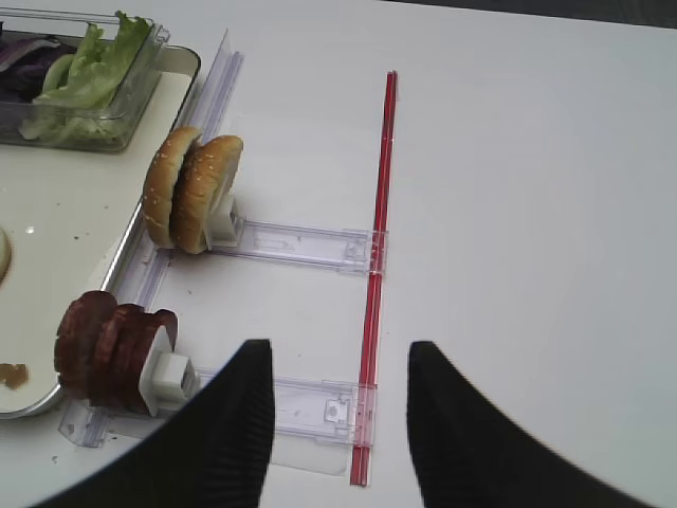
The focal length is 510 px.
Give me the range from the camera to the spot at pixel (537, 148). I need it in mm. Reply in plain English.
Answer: 472 mm or so.
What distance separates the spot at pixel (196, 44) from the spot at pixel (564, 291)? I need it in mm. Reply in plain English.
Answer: It's about 427 mm.
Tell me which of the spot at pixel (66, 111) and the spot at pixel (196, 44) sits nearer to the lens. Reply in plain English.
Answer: The spot at pixel (66, 111), it seems.
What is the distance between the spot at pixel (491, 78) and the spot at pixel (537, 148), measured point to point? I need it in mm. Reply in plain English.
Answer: approx 100 mm
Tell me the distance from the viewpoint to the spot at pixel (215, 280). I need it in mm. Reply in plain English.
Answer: That's 379 mm.
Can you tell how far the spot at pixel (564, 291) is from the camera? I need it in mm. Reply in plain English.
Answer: Maybe 385 mm.
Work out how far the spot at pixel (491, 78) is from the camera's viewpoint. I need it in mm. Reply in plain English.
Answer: Estimated at 527 mm.
